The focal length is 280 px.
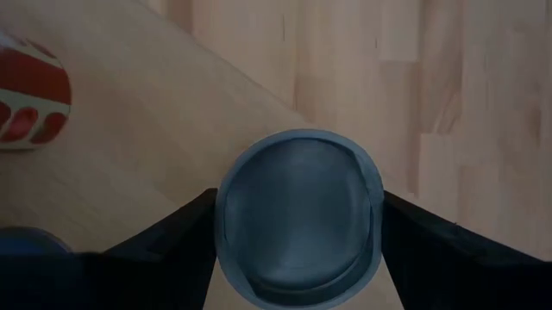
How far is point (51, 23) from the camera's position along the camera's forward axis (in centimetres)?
14.6

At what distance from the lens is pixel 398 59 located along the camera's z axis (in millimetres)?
302

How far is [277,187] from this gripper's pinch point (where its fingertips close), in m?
0.015

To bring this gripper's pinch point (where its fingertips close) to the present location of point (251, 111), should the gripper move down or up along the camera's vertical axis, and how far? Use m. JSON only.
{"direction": "up", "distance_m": 0.044}

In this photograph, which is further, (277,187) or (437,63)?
(437,63)

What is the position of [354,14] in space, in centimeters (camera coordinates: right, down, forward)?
(8.2, -15.4, 29.8)

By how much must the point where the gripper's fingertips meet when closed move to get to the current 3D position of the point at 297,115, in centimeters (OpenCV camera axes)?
(0.0, -4.2, 4.5)

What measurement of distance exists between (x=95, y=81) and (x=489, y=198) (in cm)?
38.6

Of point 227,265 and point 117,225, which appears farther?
point 117,225

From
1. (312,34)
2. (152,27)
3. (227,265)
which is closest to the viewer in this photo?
(227,265)

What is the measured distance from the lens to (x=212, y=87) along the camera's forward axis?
0.151m

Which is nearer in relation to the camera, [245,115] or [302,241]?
[302,241]

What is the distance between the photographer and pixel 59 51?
0.146 meters

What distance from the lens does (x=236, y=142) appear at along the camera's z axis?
15.2cm

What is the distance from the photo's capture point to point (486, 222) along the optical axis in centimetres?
31.4

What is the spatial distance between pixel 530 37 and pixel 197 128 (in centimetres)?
38.0

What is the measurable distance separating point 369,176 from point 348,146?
0.014 metres

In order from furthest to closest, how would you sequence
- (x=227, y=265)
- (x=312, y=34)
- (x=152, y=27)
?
(x=312, y=34), (x=152, y=27), (x=227, y=265)

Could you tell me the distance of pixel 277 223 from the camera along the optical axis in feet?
0.341

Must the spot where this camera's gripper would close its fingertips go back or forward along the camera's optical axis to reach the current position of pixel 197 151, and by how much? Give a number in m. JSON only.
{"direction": "forward", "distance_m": 0.042}

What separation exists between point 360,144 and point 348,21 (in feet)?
0.437

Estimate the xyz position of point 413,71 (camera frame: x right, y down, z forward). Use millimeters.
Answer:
(148, -94, 304)

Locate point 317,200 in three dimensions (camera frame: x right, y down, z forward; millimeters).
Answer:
(15, 16, 104)

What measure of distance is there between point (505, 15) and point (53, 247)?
0.452 m

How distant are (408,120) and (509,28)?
0.505ft

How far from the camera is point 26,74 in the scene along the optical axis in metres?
0.120

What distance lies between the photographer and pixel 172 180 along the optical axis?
0.151 meters
